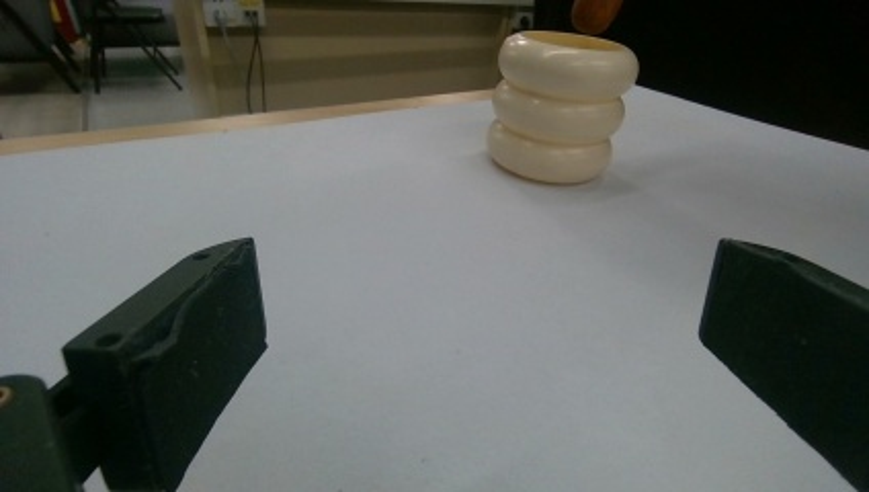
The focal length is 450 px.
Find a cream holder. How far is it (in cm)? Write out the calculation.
Location: (562, 109)
Endpoints: (492, 97), (621, 118)
Size in the image = √((621 − 492)² + (118 − 97)²) = 131 px
Real size ≈ 9.8 cm
Depth = focal length × real size / size in the image = 450 × 9.8 / 131 = 33.7 cm
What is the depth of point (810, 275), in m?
0.072
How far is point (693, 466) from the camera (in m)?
0.161
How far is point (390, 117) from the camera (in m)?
0.468
